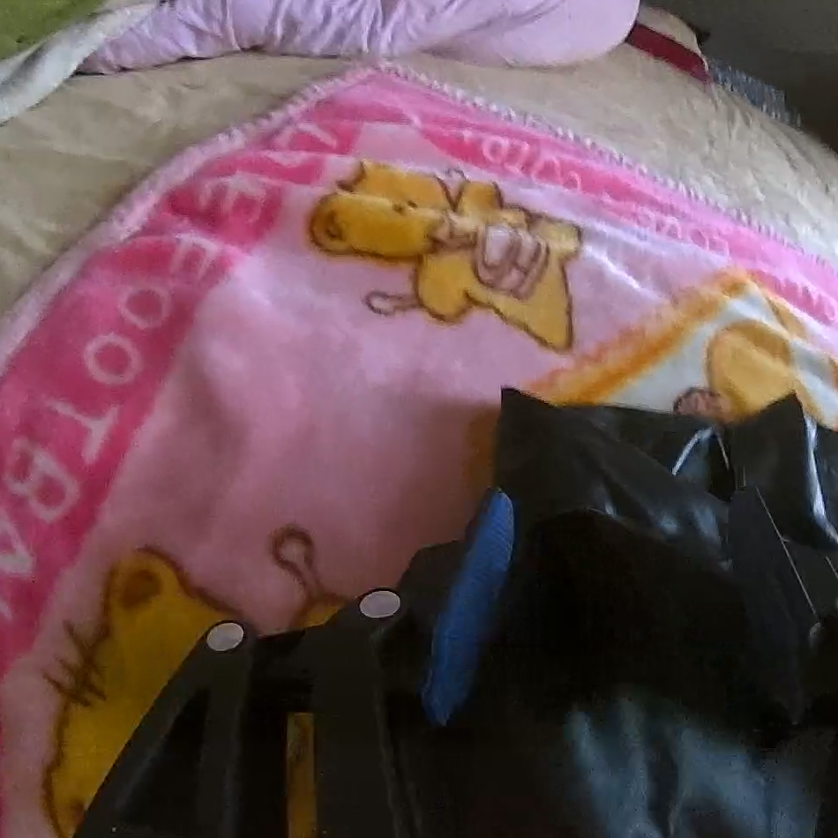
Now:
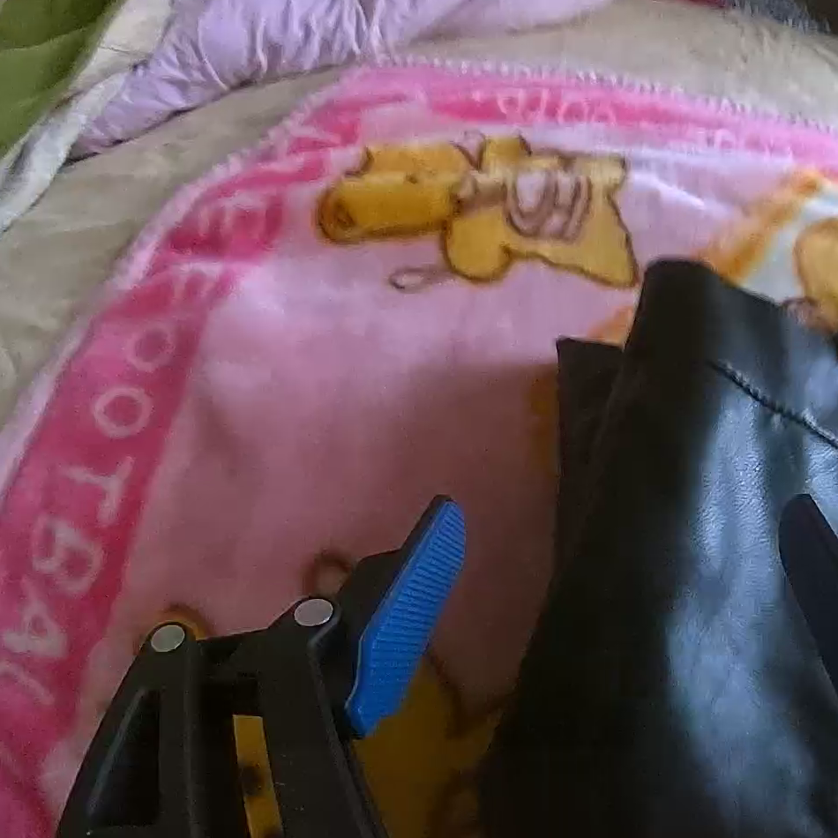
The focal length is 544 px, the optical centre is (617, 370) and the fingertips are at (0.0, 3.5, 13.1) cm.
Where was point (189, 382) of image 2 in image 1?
[181, 350]
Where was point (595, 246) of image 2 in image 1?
[542, 308]
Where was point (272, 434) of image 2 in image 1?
[254, 417]
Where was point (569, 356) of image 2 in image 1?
[509, 404]
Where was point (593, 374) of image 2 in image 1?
[527, 426]
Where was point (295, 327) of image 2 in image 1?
[280, 323]
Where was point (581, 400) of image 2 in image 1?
[516, 446]
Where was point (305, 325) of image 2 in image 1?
[289, 323]
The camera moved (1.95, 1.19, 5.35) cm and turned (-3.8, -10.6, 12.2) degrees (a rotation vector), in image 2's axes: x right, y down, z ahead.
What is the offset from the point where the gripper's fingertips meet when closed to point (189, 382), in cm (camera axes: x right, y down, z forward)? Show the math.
Match in image 1: (181, 350)
Lens distortion: noticeable, but triangulation still works here
With the camera's turn undone = (181, 350) rotated by (3.8, 10.6, -12.2) degrees = (327, 390)
Disparity in x = 327 - 189 = 138 px
Pixels from centre = 327 - 617 = -290 px
Depth = (focal length * move right - pixels from centre * move ahead) / disparity = (544 * 1.95 - (-290) * 5.35) / 138 = (1060.8 - (-1551.5)) / 138 = 2612.3 / 138 = 18.9 cm
Right of the camera: about -19.3 cm
Down from the camera: about 0.5 cm
Offset = (right, down, depth) - fingertips = (-19.3, 0.5, 18.9) - (0.0, 3.5, 13.1) = (-19.3, -3.0, 5.8) cm
Would closing now pinch that exact spot? no
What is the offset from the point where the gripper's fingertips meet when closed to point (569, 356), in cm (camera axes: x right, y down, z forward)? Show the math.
Match in image 1: (509, 404)
Lens distortion: small
With the camera's turn undone = (509, 404) rotated by (3.8, 10.6, -12.2) degrees = (616, 379)
Disparity in x = 616 - 569 = 47 px
Pixels from centre = 616 - 617 = -1 px
Depth = (focal length * move right - pixels from centre * move ahead) / disparity = (544 * 1.95 - (-1) * 5.35) / 47 = (1060.8 - (-5.35)) / 47 = 1066.15 / 47 = 22.7 cm
Right of the camera = (x - centre x) * depth / focal length = (569 - 617) * 22.7 / 544 = -2.0 cm
Down from the camera = (y - centre y) * depth / focal length = (356 - 370) * 22.7 / 544 = -0.6 cm
Offset = (right, down, depth) - fingertips = (-2.0, -0.6, 22.7) - (0.0, 3.5, 13.1) = (-2.0, -4.1, 9.6) cm
Would closing now pinch that exact spot? no
